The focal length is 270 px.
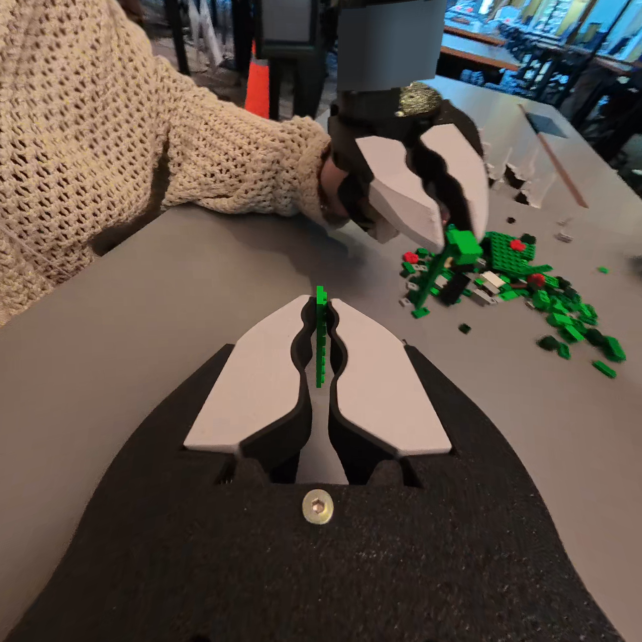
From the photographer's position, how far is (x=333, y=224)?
0.282 meters

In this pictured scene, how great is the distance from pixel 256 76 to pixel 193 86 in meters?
2.243

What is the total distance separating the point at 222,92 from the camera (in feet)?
8.550

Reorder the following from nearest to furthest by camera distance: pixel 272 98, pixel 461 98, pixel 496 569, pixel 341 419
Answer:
pixel 496 569, pixel 341 419, pixel 272 98, pixel 461 98

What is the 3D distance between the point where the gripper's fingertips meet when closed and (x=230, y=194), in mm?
218

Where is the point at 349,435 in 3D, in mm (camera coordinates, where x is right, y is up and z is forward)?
(7, -29, 69)

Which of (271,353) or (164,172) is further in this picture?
(164,172)

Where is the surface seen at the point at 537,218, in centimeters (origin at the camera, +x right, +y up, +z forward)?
(32.5, 15.5, 40.5)

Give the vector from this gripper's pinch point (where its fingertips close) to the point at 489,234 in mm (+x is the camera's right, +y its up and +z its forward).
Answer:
(199, 93, 175)

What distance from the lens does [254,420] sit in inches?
2.70

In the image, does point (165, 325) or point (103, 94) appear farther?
point (103, 94)

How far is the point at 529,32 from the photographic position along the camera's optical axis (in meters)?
4.157

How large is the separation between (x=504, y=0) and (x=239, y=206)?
266.19 inches

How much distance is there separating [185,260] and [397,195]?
195mm

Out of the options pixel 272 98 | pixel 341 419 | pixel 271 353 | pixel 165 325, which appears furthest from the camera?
pixel 272 98

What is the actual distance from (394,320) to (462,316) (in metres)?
0.071

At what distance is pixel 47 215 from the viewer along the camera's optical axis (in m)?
0.207

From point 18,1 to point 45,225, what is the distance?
0.146 metres

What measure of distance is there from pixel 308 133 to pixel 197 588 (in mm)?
301

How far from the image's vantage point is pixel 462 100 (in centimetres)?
95.7

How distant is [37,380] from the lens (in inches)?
6.57

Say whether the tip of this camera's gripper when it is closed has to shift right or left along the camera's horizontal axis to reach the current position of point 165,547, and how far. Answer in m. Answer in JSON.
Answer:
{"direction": "left", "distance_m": 0.026}

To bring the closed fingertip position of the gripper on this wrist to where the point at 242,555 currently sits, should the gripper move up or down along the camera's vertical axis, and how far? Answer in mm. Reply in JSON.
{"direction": "down", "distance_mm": 48}

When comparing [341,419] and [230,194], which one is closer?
[341,419]

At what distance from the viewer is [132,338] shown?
193mm

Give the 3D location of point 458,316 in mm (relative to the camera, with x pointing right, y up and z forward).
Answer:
(131, 5, 256)

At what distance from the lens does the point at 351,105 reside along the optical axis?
17.9 cm
